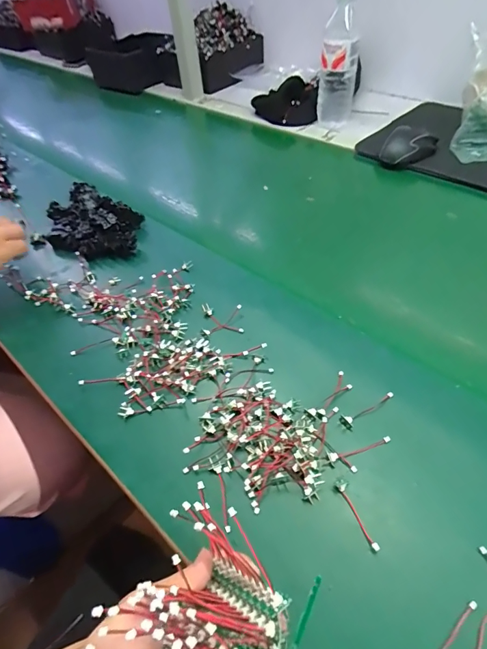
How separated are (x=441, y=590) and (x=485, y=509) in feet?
0.258

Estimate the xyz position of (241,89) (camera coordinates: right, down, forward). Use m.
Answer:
(-0.006, -0.648, 1.110)

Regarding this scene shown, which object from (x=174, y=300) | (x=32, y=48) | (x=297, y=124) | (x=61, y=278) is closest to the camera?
(x=174, y=300)

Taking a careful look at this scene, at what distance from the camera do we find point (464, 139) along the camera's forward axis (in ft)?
2.471

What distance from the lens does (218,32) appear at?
1.096 meters

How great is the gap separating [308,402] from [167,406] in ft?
0.488

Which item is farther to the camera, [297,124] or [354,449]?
[297,124]

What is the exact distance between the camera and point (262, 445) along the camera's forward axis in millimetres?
372

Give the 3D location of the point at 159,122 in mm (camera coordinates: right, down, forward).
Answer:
(-229, -548, 1084)

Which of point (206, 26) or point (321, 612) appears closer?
point (321, 612)

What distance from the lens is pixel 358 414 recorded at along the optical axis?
394mm

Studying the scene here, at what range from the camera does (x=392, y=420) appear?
38.8 cm

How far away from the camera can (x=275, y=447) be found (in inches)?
14.49

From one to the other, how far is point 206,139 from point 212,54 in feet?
0.690

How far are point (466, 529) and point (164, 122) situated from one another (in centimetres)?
111.4

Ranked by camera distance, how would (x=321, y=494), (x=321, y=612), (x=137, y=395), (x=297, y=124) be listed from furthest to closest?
(x=297, y=124) → (x=137, y=395) → (x=321, y=494) → (x=321, y=612)

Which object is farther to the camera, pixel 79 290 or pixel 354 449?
pixel 79 290

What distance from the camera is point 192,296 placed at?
1.728ft

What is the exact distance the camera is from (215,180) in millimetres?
1389

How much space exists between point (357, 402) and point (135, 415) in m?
0.232

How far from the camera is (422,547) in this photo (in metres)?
0.313

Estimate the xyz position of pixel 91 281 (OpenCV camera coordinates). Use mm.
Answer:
(-216, -61, 556)

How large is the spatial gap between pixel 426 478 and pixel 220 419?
196 millimetres
